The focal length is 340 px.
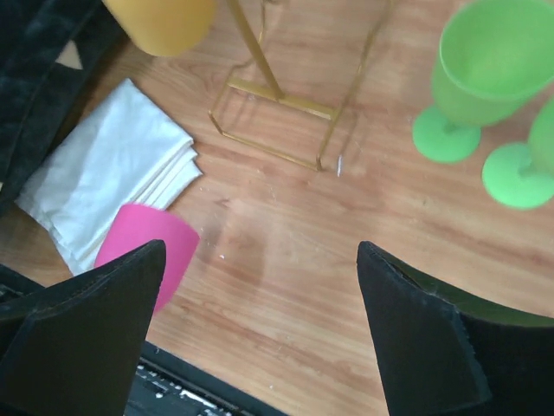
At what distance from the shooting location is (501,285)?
354 millimetres

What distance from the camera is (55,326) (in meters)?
0.075

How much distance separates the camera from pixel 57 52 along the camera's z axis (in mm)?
407

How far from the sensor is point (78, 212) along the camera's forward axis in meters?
0.470

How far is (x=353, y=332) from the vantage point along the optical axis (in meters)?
0.379

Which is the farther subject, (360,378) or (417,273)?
(360,378)

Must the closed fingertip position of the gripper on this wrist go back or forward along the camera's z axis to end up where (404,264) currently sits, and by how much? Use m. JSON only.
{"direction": "back", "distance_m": 0.035}

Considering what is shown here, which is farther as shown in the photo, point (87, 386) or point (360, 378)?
point (360, 378)

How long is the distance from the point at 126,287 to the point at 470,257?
0.367 m

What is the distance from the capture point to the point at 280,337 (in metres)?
0.396

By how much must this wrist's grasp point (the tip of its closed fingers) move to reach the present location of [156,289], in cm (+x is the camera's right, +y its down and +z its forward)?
(-4.3, 1.5, -1.0)

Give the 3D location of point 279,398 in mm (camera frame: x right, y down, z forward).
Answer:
(5, 221, 385)

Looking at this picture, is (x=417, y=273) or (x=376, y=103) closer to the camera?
(x=417, y=273)

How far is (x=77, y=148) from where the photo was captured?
19.41 inches

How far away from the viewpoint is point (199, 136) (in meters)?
0.469

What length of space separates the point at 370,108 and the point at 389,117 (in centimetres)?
2.6

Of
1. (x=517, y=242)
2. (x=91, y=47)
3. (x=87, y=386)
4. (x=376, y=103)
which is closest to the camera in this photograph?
(x=87, y=386)

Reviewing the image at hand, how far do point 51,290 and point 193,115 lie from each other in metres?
0.421

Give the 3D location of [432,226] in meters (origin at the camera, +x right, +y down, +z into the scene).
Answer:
(0.179, 0.024, 0.380)

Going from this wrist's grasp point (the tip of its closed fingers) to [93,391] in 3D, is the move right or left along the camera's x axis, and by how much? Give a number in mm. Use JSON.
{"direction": "left", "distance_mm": 43}

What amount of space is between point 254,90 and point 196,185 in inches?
5.79

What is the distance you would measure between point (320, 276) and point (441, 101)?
8.83 inches

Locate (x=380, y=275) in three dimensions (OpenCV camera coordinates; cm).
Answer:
(3.7, 2.4, 11.9)

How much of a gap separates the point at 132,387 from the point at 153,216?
0.271 metres

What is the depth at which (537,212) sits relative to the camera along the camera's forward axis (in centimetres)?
35.8

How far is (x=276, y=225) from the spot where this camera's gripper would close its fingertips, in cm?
27.3

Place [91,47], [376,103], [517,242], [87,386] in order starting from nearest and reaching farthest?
[87,386]
[517,242]
[376,103]
[91,47]
